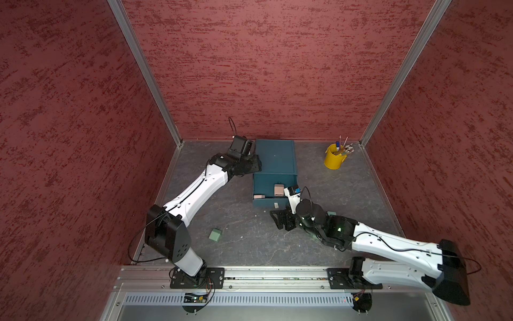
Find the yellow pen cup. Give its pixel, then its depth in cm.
(333, 161), 105.9 cm
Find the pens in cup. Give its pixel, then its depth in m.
(344, 149), 0.973 m
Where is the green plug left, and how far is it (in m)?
(215, 235), 0.842 m
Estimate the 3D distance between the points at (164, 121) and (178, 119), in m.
0.075
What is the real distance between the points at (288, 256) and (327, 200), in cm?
34.4
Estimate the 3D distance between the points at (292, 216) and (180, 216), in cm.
36.1
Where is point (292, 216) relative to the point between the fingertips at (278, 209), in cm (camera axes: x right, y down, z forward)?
4.1, -0.2, -9.8
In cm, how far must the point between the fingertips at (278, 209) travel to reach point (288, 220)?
10.6
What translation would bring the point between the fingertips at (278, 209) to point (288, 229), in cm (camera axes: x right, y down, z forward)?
2.4, 4.1, -10.3
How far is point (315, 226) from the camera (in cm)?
56.2
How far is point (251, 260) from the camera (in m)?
0.802
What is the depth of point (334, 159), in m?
1.040
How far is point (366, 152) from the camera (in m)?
1.244
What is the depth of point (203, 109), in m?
1.085
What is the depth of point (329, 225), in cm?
57.5
